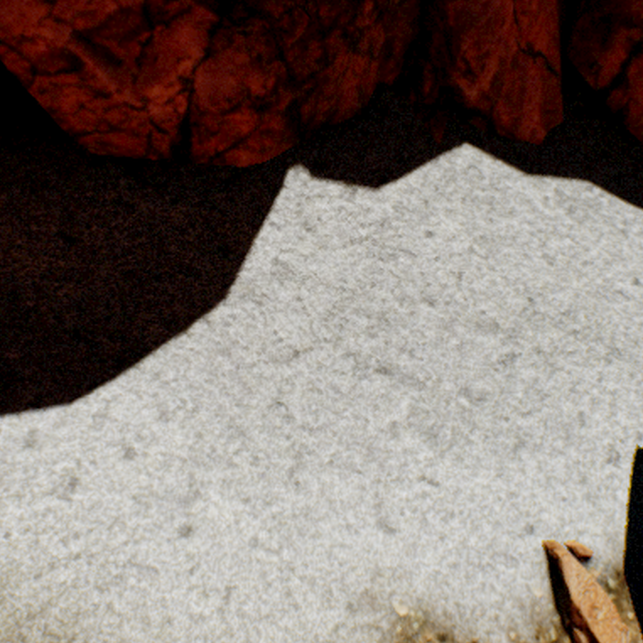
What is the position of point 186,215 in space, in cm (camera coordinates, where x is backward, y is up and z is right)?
(-828, 170, -214)

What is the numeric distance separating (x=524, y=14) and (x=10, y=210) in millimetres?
10417

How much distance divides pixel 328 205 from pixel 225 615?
5.98 meters

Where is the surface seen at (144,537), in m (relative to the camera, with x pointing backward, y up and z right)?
(-6.59, -2.53, -2.12)

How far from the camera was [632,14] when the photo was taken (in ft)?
41.6

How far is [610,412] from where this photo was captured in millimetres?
9981

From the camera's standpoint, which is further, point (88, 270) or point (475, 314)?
point (475, 314)

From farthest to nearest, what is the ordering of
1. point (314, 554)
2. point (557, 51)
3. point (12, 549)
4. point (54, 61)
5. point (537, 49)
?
point (557, 51) > point (537, 49) > point (54, 61) > point (314, 554) > point (12, 549)

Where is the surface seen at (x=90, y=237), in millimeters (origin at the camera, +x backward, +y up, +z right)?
(-7839, 1290, -3490)

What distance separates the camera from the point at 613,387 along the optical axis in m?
10.2

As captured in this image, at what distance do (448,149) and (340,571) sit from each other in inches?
293

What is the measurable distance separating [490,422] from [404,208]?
3.79 m

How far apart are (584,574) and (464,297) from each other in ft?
14.1

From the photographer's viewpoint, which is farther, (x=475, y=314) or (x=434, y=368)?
(x=475, y=314)

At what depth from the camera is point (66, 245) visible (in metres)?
7.72

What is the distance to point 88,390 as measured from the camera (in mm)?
7212

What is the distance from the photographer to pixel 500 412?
29.5 feet

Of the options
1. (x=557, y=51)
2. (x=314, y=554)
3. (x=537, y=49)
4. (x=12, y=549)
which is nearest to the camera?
(x=12, y=549)

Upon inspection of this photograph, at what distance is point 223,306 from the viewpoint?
806 centimetres

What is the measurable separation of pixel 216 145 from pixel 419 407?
5194 mm

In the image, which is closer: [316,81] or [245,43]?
[245,43]

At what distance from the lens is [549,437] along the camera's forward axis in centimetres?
921

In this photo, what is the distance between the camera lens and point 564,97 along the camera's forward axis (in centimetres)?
1222
